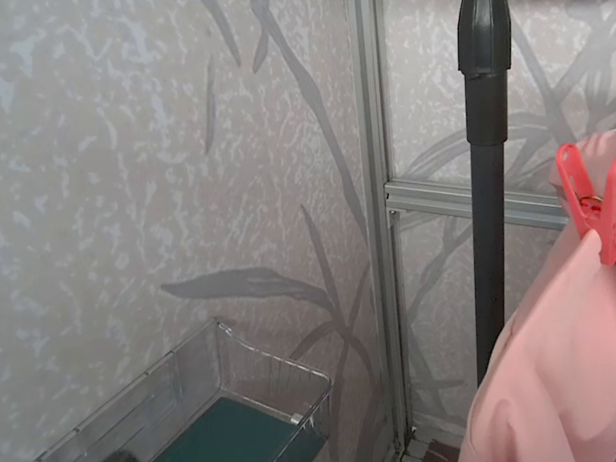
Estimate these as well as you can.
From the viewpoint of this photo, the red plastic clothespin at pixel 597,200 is 22 cm away.
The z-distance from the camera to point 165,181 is 42 cm.
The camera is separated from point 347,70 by 61 cm.
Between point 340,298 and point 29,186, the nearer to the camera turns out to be point 29,186.
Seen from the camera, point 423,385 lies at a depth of 81 cm.
